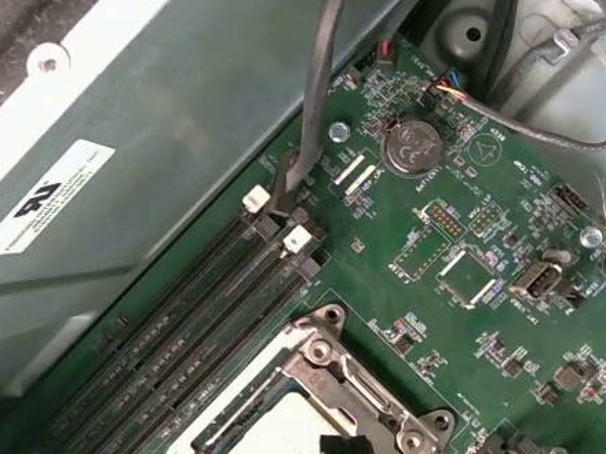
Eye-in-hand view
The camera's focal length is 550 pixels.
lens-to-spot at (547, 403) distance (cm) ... 20.2
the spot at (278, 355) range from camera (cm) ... 20.5
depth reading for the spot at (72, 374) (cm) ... 20.8
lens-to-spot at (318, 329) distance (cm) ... 20.0
